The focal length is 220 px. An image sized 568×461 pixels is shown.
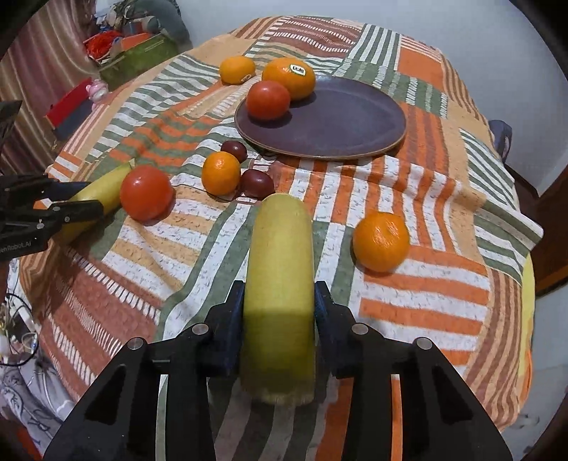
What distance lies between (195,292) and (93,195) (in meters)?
0.130

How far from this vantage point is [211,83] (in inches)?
12.40

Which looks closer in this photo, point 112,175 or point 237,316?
point 237,316

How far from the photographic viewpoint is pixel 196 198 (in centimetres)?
16.7

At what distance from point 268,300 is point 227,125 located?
200 millimetres

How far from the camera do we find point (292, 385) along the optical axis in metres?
0.078

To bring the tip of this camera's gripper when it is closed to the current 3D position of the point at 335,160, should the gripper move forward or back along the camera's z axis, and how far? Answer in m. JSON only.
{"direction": "forward", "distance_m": 0.044}

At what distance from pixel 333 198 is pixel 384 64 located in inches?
15.22

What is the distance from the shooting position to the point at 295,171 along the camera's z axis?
17.5 centimetres

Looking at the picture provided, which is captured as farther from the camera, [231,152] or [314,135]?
[314,135]

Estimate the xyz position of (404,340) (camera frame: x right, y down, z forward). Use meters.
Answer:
(0.075, 0.062, 0.103)

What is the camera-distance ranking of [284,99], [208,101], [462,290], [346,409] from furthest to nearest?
1. [208,101]
2. [284,99]
3. [462,290]
4. [346,409]

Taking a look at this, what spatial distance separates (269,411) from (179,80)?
0.457 m

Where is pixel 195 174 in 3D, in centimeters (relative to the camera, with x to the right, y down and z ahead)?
(-7.3, -5.5, 18.3)

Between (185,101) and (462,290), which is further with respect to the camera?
(185,101)

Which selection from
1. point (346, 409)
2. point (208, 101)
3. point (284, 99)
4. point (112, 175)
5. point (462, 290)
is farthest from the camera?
point (208, 101)

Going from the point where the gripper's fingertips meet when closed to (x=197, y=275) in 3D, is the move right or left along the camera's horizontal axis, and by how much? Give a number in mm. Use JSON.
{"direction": "left", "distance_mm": 53}

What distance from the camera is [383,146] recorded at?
0.560 feet

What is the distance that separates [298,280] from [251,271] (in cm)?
2.4

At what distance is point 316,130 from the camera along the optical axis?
210mm

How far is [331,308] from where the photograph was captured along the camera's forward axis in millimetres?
91

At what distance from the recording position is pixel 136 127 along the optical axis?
0.225m

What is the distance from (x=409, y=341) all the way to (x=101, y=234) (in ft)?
0.812

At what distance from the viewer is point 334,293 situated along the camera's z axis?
123 millimetres

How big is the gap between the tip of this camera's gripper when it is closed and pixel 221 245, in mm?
51

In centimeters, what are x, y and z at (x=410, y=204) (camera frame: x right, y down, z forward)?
(11.7, -2.7, 16.6)

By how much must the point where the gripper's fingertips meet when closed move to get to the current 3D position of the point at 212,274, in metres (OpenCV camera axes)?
(-0.042, -0.011, 0.005)
